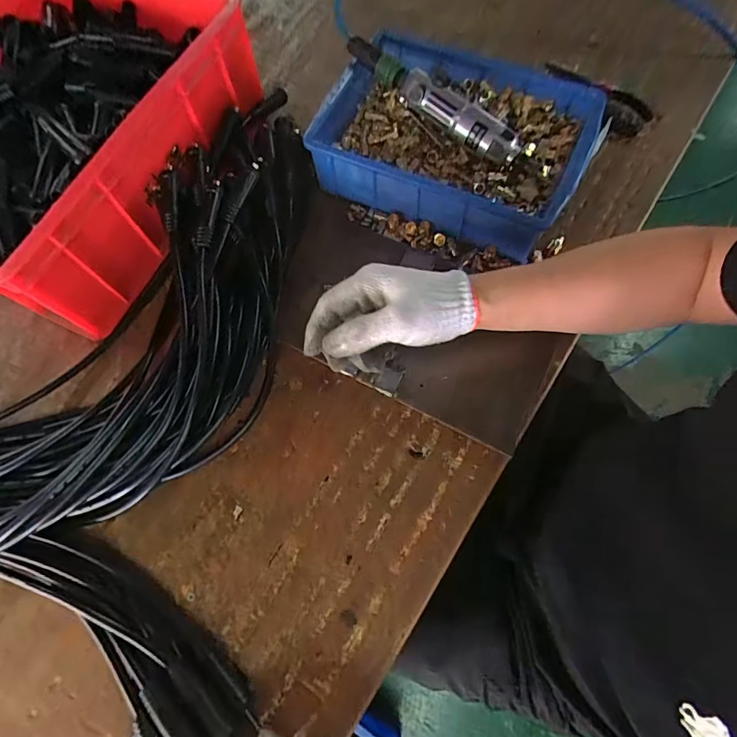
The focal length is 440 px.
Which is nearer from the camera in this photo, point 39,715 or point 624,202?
point 39,715

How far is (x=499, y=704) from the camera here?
1.621 ft

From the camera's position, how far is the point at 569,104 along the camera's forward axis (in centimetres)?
49.8

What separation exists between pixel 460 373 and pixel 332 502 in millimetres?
200

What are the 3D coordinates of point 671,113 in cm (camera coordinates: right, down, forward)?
(38.8, -32.6, 55.9)

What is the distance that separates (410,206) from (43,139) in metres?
0.39

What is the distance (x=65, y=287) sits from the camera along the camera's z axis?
440 mm

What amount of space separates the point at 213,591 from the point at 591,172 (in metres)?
0.64

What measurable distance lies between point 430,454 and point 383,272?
195 mm

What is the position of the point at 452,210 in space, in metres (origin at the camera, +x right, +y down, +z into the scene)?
(0.091, -0.170, 0.470)

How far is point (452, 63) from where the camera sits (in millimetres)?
554

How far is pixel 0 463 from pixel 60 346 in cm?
14.0

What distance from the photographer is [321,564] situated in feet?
1.37

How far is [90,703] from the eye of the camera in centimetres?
38.9

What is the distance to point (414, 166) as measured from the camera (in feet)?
1.73

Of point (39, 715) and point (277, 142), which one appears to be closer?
point (39, 715)

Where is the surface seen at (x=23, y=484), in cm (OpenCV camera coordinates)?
(-34.2, 11.5, 43.4)

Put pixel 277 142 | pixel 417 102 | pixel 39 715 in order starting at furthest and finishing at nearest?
pixel 277 142 > pixel 417 102 > pixel 39 715

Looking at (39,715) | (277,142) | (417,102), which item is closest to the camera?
(39,715)

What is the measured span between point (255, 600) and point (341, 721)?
12.4cm

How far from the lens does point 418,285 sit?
365 millimetres

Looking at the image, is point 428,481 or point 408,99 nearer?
point 428,481

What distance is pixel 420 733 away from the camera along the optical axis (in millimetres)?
980
